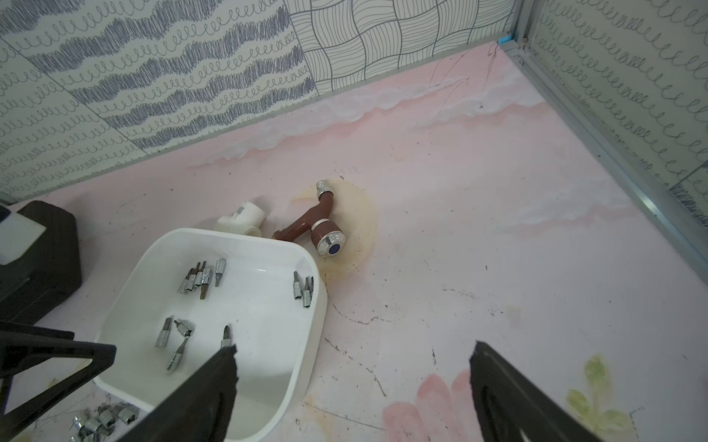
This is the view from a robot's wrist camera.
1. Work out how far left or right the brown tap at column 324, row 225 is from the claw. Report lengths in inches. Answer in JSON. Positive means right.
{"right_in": -1.4}
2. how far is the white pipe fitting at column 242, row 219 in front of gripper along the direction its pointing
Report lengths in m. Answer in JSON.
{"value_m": 0.238}
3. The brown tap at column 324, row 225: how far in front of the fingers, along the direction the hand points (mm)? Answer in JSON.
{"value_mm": 204}
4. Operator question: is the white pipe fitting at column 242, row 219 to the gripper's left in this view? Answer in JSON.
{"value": true}
